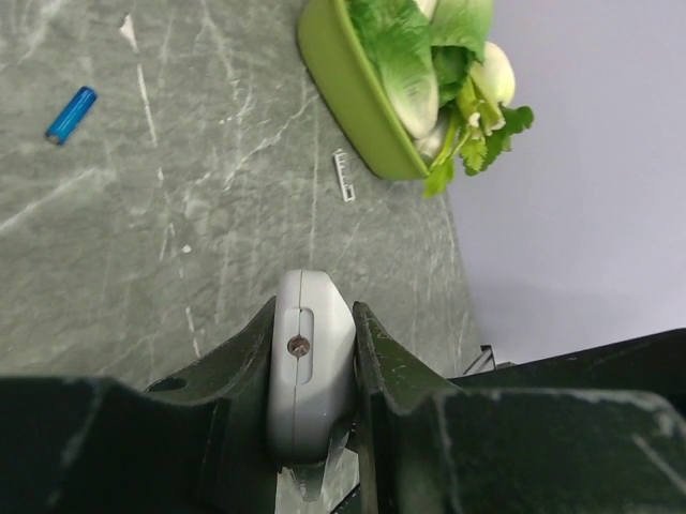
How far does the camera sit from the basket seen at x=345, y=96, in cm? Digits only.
46.6
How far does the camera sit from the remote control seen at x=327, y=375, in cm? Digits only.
9.5
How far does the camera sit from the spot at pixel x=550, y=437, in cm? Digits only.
3.2
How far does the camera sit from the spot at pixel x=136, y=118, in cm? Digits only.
29.2
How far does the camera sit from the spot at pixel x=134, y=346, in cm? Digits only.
26.3
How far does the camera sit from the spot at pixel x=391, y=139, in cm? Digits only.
47.9
